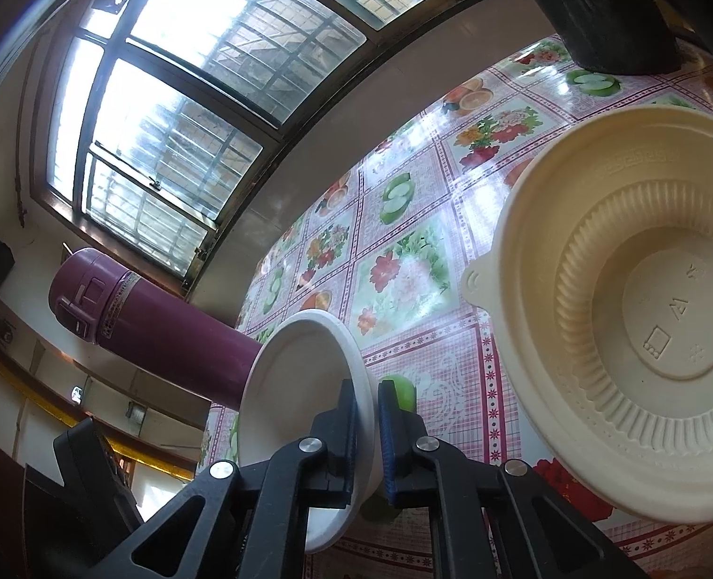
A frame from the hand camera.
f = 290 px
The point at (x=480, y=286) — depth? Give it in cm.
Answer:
9.3 cm
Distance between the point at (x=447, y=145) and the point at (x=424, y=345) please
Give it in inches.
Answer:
8.8 in
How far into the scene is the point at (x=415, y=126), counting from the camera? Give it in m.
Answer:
0.353 m
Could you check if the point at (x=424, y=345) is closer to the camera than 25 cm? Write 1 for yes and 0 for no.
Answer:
1
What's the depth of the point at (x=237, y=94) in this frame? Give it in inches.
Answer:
38.4 in
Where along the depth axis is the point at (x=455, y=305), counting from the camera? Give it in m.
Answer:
0.158 m
